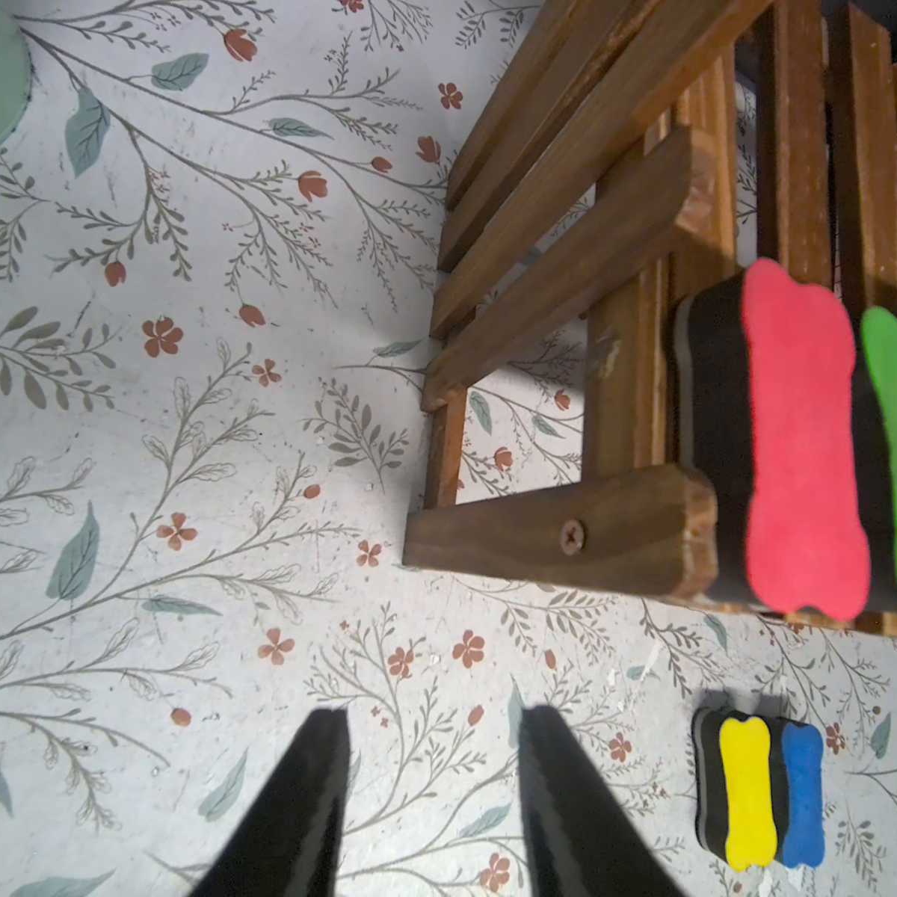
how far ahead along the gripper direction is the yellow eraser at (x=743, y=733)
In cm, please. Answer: 12.0 centimeters.
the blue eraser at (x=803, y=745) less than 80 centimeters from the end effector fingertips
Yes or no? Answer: Yes.
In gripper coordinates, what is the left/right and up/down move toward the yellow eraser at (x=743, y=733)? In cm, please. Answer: 17.7 centimeters to the right, 17.1 centimeters down.
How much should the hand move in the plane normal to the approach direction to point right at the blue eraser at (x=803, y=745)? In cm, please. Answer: 22.0 centimeters to the right, 18.8 centimeters down.
